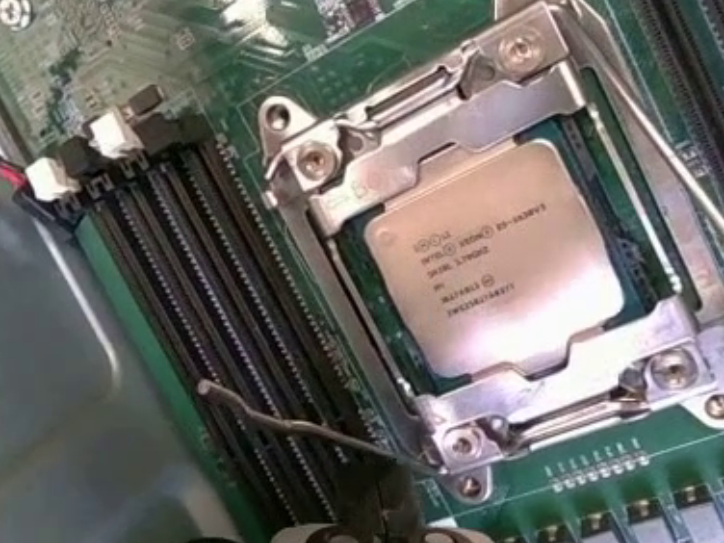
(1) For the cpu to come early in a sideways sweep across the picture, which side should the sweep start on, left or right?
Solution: right
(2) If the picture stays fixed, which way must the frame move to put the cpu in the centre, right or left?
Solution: right
